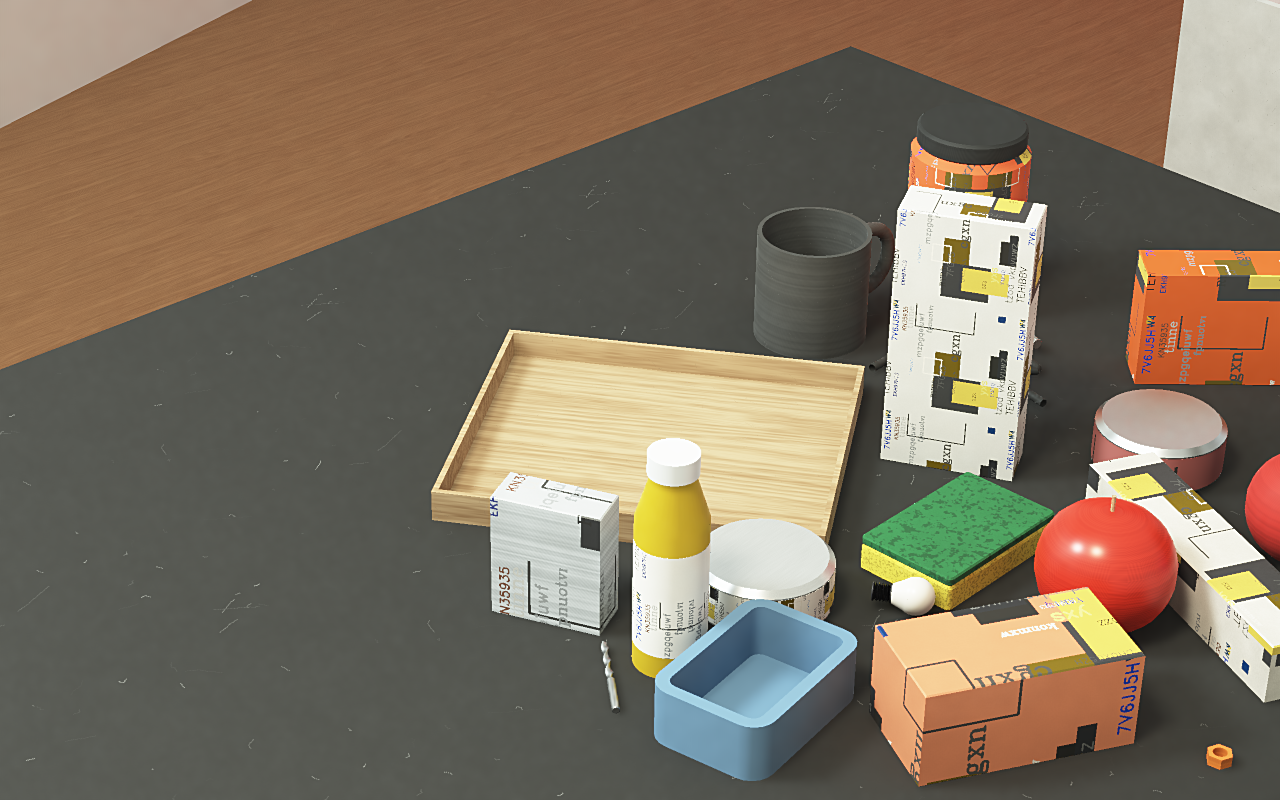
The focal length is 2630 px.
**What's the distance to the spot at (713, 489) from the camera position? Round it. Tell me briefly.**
I'd estimate 1.7 m.

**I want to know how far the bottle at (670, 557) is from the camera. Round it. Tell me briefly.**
1.5 m from the camera.

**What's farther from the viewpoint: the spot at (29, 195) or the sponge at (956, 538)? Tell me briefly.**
The spot at (29, 195), by depth.

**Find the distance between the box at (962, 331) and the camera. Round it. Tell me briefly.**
1.7 m or so.

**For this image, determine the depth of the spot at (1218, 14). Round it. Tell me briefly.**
3.9 m from the camera.

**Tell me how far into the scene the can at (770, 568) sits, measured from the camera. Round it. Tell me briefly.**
Maybe 1.5 m.

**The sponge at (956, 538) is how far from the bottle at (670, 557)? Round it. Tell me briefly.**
It's about 0.2 m.

